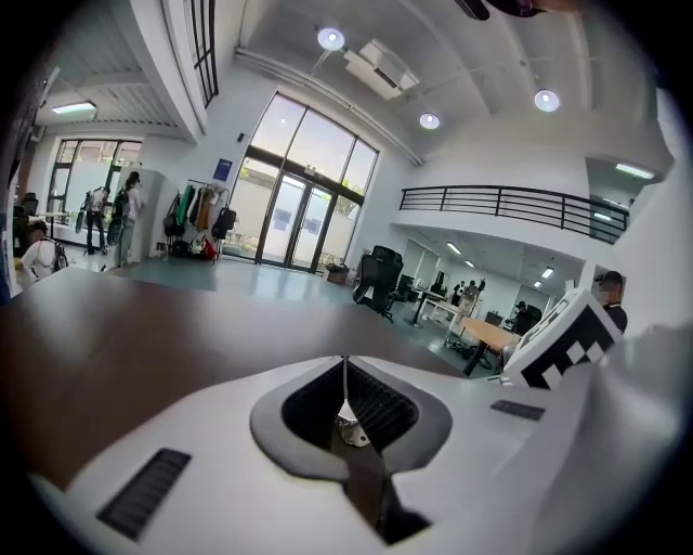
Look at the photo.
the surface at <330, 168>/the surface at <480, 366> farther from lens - The surface at <330, 168>.
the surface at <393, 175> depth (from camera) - 4.75 metres.
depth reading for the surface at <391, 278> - 2.08 metres.
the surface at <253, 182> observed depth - 3.18 metres.
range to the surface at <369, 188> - 4.60 metres.
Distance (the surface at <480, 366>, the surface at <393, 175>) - 5.62 metres.
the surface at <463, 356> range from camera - 2.45 metres.
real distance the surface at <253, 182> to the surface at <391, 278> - 3.63 metres.
